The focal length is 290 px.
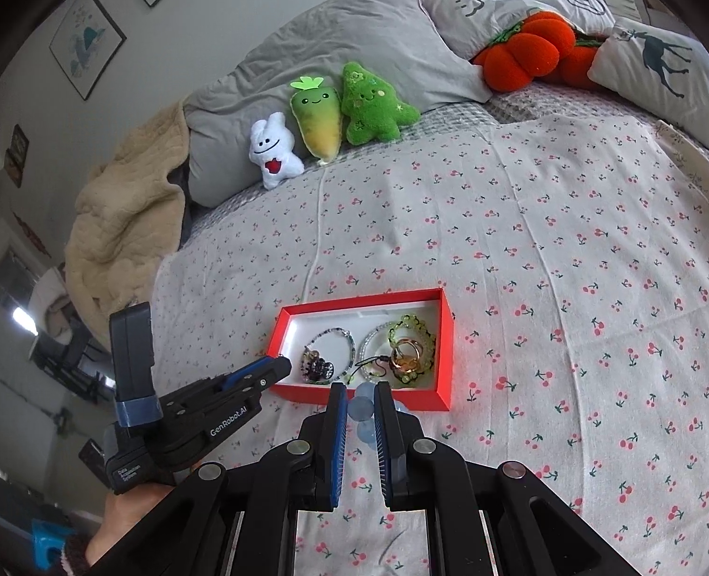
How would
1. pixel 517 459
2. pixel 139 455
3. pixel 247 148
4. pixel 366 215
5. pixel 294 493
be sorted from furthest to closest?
pixel 247 148 > pixel 366 215 > pixel 517 459 > pixel 139 455 > pixel 294 493

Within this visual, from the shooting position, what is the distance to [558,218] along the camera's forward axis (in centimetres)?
28.6

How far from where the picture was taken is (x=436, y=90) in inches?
22.12

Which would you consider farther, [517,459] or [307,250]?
[307,250]

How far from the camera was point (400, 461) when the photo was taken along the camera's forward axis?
0.217ft

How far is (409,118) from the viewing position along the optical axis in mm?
550

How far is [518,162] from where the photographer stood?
344 mm

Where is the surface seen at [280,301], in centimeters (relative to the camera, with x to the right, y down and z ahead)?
(-10.5, 1.8, 40.5)

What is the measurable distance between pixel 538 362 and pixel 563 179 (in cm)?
26.6

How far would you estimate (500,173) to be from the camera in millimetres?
349

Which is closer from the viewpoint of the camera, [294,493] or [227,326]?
[294,493]

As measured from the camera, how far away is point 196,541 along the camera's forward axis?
3.6 centimetres

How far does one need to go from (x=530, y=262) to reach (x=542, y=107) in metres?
0.42

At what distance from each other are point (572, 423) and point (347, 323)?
0.23 meters

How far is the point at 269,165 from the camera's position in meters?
0.63

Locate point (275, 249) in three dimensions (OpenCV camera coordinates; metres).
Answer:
(-0.136, -0.068, 0.484)

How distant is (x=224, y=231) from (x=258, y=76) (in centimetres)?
52.1

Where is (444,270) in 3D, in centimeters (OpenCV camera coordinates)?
(9.8, -2.0, 30.5)

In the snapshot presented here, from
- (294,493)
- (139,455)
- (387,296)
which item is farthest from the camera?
(387,296)

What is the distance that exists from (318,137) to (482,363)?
1.854 ft

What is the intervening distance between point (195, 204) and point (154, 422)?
0.92 metres

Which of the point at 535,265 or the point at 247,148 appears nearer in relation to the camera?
the point at 535,265

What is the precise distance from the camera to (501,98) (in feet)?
1.79
